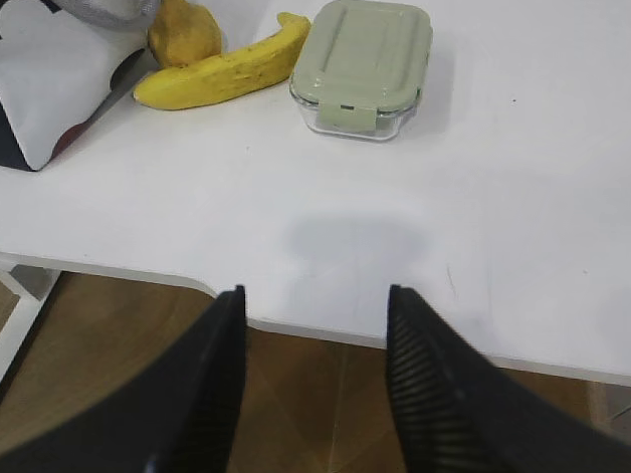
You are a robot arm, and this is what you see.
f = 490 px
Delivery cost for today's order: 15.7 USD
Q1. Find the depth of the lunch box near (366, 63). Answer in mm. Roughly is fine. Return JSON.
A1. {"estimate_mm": 380}

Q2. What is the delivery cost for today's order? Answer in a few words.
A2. 15.7 USD

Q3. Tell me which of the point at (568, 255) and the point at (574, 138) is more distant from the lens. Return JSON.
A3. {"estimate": "point at (574, 138)"}

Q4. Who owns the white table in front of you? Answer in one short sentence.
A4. I can't tell who owns the table from a photo.

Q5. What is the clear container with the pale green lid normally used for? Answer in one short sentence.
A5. It is normally used for storing food.

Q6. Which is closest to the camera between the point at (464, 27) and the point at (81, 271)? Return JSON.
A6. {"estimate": "point at (81, 271)"}

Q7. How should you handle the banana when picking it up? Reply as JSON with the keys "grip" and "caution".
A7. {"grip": "close gently across the middle", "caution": "avoid squeezing hard, as it bruises easily"}

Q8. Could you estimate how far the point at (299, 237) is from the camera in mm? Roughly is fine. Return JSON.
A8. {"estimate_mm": 364}

